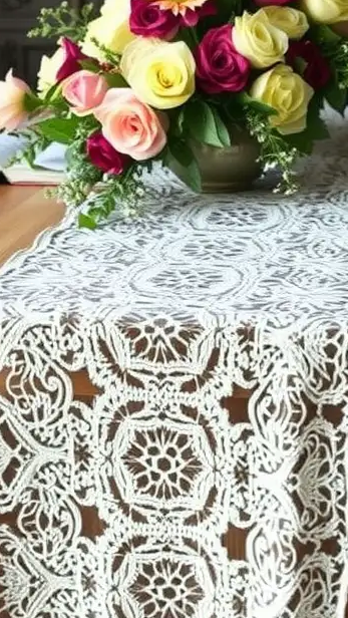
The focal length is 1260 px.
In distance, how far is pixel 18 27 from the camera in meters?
3.98

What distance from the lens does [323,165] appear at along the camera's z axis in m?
1.76

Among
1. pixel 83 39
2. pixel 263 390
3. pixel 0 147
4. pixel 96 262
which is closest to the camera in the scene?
pixel 263 390

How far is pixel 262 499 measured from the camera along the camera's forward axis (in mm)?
1081

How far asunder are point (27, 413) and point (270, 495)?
0.73ft

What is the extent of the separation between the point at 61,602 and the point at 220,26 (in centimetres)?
69

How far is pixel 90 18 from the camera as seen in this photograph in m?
1.66

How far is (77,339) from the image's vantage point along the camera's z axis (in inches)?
42.6

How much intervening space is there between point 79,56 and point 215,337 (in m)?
0.54

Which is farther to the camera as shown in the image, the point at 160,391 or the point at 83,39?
the point at 83,39

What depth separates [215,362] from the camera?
1.06 meters

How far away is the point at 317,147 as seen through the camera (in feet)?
6.24

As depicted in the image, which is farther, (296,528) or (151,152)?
(151,152)

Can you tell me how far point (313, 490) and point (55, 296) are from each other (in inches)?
11.4

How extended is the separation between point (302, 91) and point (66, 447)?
545 millimetres

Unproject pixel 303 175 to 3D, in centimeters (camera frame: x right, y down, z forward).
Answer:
(17, -18, 169)

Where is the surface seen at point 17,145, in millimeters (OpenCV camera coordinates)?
(-244, -254, 1955)

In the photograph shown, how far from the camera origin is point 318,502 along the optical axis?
3.51 feet

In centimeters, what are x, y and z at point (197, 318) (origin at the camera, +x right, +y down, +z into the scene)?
(2, 1, 107)

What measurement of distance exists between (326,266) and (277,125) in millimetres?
274

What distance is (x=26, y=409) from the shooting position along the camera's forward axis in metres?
1.10

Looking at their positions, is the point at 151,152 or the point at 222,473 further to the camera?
the point at 151,152

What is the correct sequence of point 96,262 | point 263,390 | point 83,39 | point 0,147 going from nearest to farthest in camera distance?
point 263,390
point 96,262
point 83,39
point 0,147
